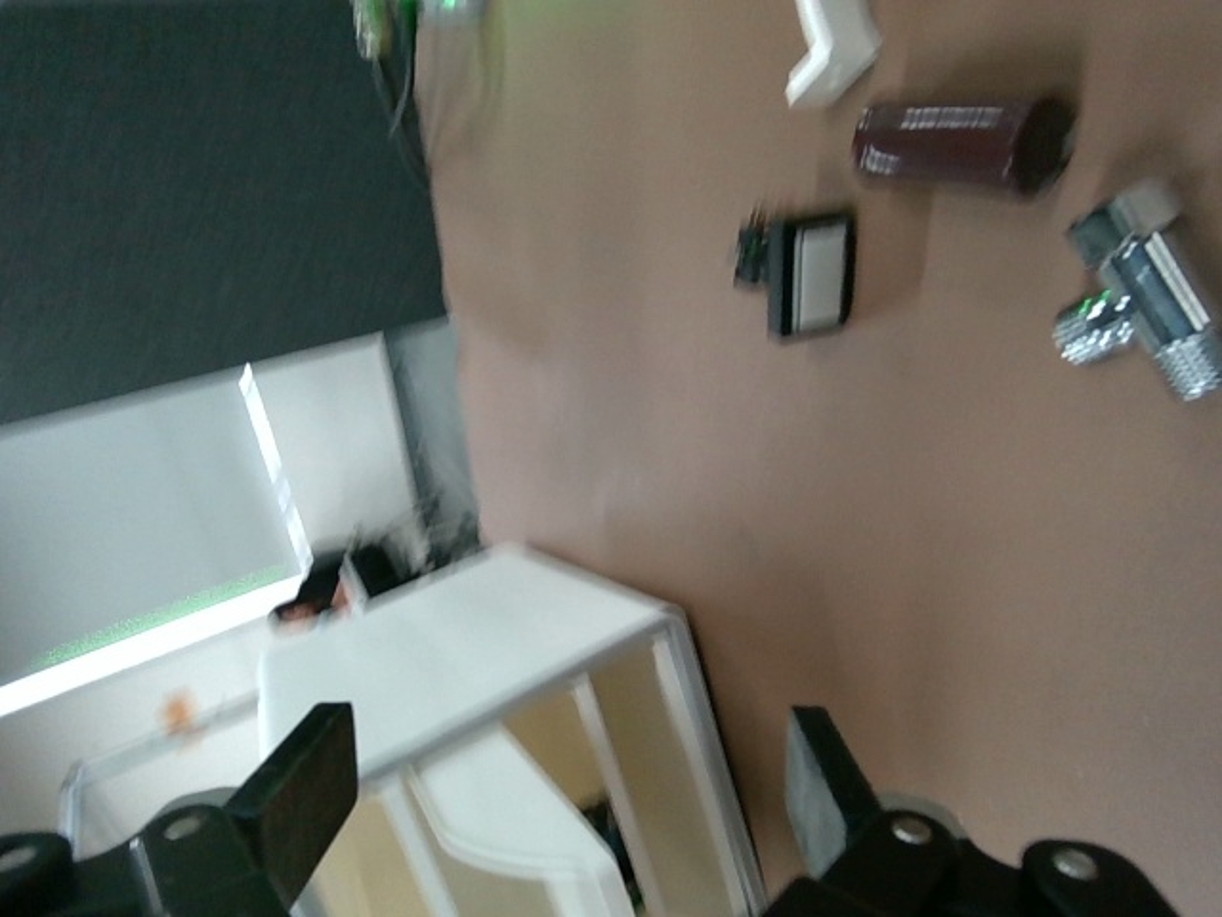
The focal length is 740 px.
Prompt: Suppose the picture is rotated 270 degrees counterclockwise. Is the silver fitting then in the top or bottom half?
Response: bottom

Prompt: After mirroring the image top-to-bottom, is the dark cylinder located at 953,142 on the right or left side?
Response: right

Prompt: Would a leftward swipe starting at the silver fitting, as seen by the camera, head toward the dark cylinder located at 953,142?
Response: yes

